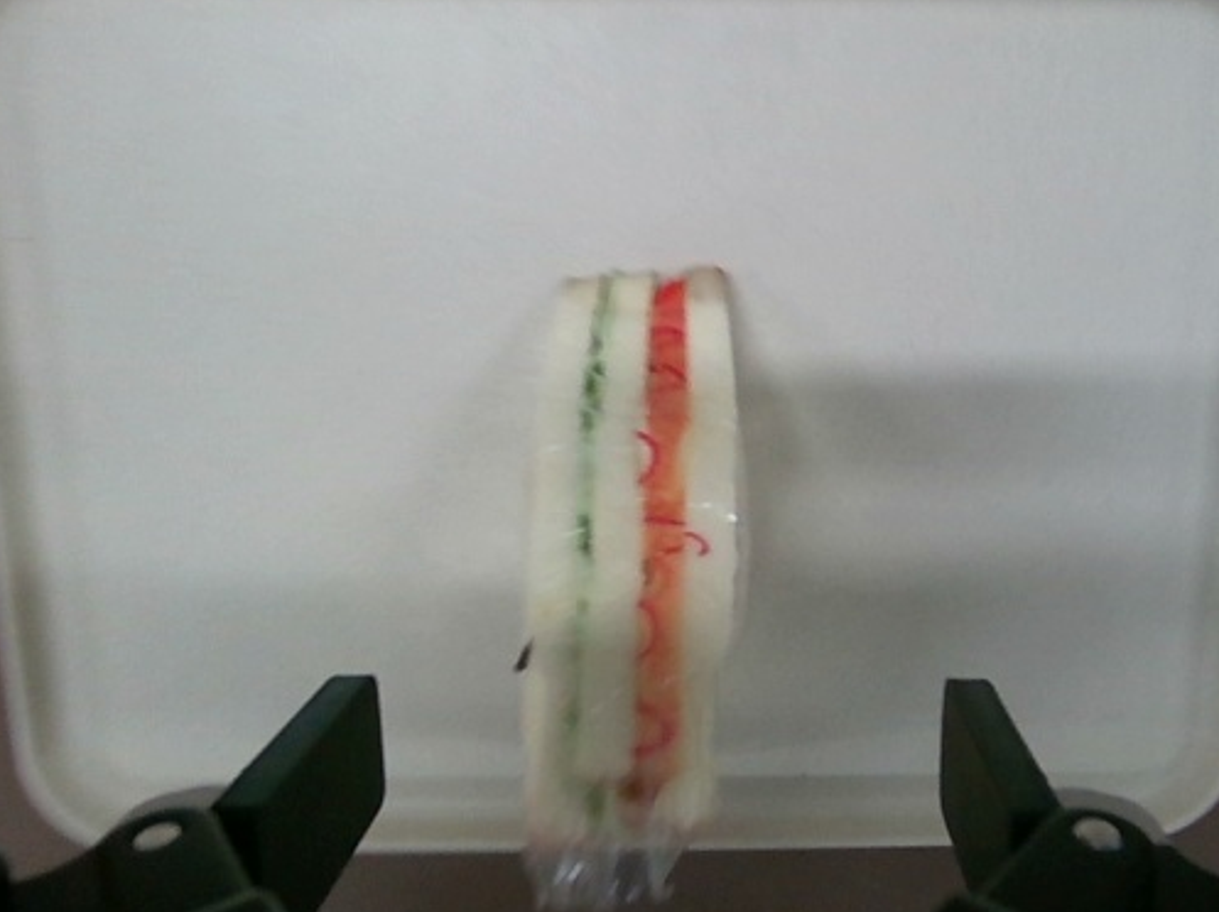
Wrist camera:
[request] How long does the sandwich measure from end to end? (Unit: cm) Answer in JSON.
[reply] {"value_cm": 16.0}
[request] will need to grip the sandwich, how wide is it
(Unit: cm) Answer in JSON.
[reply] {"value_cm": 4.8}
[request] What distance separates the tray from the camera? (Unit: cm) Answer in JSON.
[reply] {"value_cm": 27.0}
